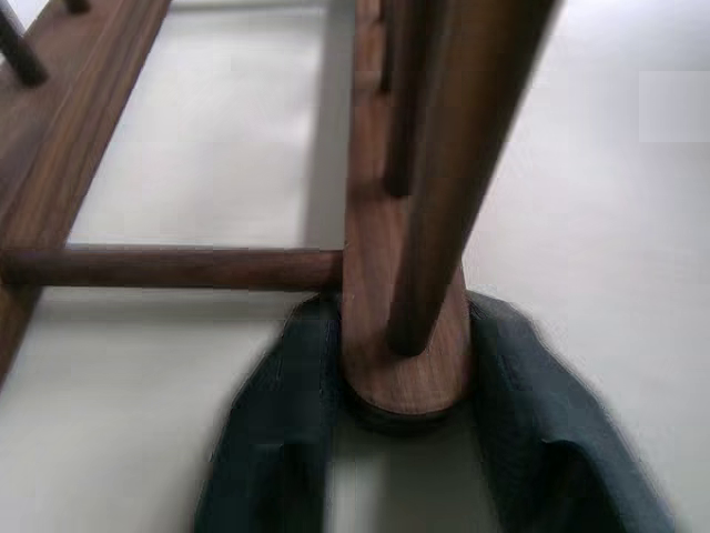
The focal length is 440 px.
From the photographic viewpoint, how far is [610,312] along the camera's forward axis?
10.5 centimetres

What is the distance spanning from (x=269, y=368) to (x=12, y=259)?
73mm

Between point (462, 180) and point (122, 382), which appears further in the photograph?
point (122, 382)

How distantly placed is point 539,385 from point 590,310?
0.051m

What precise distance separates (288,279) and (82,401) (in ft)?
0.177

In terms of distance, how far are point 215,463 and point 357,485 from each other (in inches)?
1.37

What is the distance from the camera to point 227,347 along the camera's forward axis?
100 mm

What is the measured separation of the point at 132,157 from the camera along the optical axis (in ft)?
0.469

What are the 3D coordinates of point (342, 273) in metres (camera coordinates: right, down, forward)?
(-0.003, 0.001, 0.094)

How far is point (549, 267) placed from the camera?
0.113 metres

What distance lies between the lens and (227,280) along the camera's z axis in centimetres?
9.8

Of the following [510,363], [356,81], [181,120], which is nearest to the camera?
[510,363]

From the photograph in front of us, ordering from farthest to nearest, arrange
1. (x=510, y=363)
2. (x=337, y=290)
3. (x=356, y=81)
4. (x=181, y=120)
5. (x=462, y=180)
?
(x=181, y=120)
(x=356, y=81)
(x=337, y=290)
(x=510, y=363)
(x=462, y=180)

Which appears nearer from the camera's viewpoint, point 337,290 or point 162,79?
point 337,290

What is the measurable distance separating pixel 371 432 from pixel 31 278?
83 millimetres

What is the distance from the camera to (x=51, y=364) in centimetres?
10.2

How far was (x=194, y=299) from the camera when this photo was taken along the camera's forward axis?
0.102 metres

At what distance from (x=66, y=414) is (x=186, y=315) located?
0.033m

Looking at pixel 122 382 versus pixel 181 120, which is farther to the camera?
pixel 181 120

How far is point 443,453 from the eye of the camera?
0.278 feet

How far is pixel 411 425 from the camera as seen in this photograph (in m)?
0.076

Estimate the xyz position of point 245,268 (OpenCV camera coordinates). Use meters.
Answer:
(-0.024, 0.000, 0.096)

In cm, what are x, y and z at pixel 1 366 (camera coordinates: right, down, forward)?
(-8.0, 2.3, 9.8)
